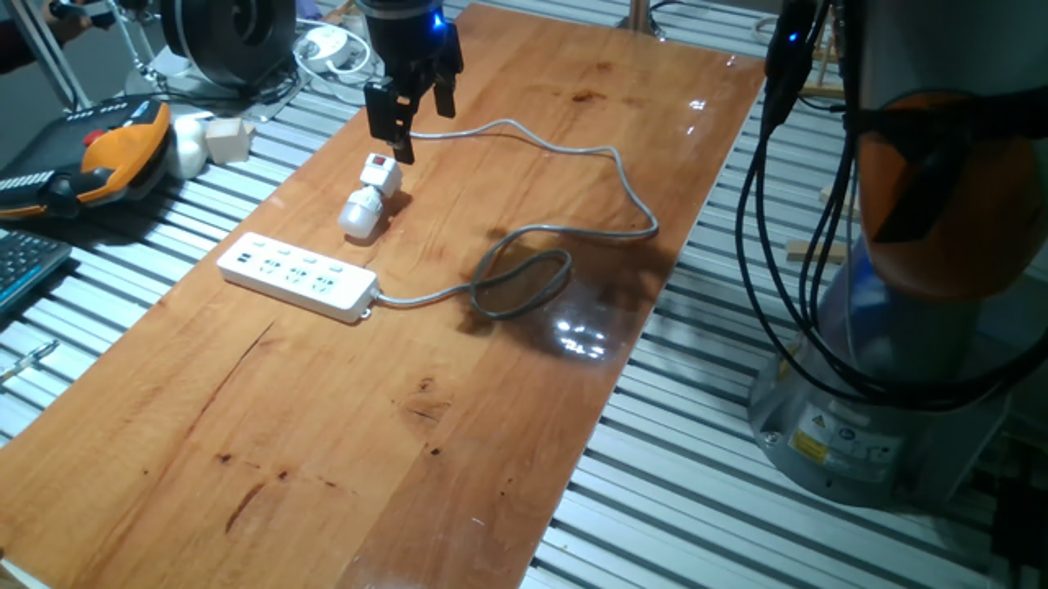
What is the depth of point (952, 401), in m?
0.663
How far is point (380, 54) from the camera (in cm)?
73.0
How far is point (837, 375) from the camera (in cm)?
68.4
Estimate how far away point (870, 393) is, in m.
0.669
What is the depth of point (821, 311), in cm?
69.9
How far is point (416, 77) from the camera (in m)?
0.754
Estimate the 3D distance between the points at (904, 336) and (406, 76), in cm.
52.0
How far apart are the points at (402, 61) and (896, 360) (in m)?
0.527
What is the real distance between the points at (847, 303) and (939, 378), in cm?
9.7
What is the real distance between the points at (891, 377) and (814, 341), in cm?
7.4
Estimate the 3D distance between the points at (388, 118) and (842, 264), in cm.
45.2
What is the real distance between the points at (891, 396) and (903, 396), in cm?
0.9
